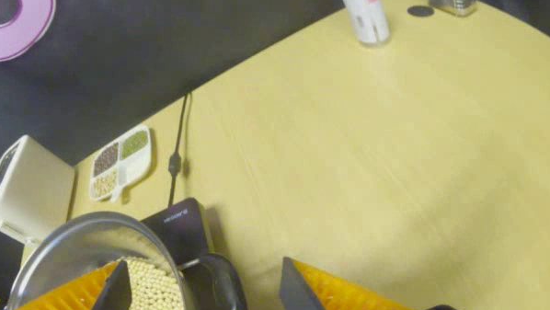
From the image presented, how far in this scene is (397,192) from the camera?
29.9 cm

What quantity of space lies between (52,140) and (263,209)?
0.530m

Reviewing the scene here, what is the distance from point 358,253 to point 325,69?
34.1 centimetres

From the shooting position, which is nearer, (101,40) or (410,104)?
(410,104)

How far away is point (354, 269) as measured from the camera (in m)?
0.266

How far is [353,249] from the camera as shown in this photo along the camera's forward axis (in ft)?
0.918

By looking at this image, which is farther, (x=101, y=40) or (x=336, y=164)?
(x=101, y=40)

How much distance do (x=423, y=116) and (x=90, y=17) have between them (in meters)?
0.554

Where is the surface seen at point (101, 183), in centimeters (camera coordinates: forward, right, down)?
(49.4, -33.0, 6.7)

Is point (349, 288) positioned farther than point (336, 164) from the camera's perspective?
No

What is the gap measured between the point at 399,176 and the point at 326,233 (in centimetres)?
10.7

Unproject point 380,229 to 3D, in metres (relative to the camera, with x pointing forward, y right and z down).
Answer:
(0.282, 0.112, 0.085)

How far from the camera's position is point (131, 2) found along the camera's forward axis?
40.8 centimetres

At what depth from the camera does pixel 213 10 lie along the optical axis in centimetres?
48.5

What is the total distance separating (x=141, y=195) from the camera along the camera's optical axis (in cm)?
45.1

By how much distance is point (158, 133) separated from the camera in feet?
1.800

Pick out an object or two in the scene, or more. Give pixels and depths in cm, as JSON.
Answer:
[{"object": "wooden table", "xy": [421, 137], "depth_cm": 32.6}, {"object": "pot", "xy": [72, 257], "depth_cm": 26.9}, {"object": "cooktop", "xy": [187, 222], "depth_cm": 30.9}]

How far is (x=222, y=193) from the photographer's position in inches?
15.55
